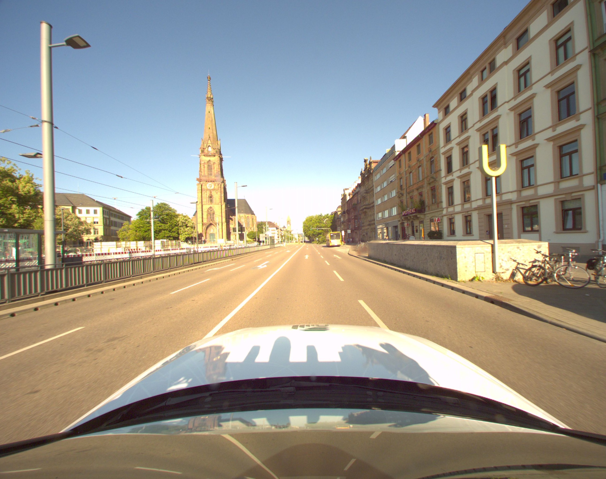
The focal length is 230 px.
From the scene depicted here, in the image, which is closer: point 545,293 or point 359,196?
point 545,293

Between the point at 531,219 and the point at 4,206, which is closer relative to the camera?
the point at 531,219

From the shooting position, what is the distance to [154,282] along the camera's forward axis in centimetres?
1049

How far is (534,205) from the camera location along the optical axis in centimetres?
1626

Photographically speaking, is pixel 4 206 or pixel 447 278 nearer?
pixel 447 278

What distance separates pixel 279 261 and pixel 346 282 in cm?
1029

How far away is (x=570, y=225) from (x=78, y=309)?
955 inches

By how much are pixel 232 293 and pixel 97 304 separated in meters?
3.93

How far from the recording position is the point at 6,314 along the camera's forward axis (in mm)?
5793

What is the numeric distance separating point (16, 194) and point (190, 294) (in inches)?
2726

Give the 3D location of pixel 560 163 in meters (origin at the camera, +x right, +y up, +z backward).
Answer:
(19.33, 5.59, -17.29)

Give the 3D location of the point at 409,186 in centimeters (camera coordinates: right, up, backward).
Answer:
(1586, 794, -3520)

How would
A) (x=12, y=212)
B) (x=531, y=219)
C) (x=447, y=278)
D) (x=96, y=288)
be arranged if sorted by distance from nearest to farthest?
(x=447, y=278) → (x=96, y=288) → (x=531, y=219) → (x=12, y=212)

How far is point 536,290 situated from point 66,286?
576 inches

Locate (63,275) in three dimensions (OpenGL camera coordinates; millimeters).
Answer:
(-8243, -1247, -7667)

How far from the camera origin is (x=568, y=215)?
50.7ft

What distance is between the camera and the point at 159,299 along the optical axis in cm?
687

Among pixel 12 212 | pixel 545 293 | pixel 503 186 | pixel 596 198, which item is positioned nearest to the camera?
pixel 545 293

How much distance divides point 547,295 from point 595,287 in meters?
2.64

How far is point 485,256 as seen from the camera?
24.8ft

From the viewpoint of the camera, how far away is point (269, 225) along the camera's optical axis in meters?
57.9

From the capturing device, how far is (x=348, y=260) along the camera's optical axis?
17654mm

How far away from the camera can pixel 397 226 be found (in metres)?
41.9
